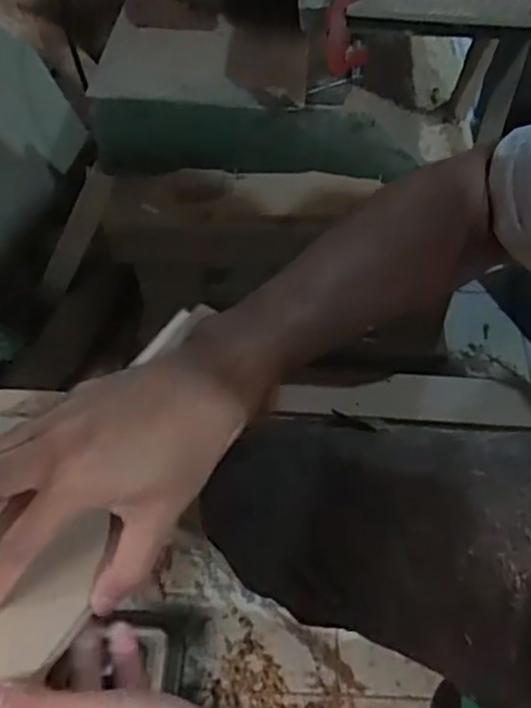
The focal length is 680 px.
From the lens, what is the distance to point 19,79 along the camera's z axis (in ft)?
3.750

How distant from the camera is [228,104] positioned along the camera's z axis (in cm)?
71.3

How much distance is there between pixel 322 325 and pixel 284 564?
27.9 centimetres

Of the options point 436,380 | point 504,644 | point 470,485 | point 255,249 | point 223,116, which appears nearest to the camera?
point 504,644

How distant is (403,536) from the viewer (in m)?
0.523

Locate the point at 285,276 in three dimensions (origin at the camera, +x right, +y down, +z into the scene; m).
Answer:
(0.011, -0.043, 0.371)

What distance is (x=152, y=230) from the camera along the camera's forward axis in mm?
786

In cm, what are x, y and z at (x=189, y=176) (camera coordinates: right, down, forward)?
(-9.0, -20.9, 78.5)

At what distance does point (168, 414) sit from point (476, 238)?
20.9 centimetres

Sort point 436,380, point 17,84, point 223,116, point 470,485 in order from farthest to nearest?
point 17,84 > point 436,380 > point 223,116 > point 470,485

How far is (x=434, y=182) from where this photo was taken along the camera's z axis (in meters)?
0.407

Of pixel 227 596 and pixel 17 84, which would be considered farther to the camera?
pixel 17 84

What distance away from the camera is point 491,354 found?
1069 millimetres

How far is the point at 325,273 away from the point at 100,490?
0.520 ft

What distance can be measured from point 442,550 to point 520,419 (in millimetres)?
413

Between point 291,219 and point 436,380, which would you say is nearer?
point 291,219

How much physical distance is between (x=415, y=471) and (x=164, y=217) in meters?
0.412

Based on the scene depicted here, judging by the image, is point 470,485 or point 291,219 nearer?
point 470,485

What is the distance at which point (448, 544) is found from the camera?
509 mm

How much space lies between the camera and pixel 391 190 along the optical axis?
0.403m

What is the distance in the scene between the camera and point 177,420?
1.074 feet

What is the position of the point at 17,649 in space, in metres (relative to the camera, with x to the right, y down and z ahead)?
(-0.117, 0.139, 0.344)
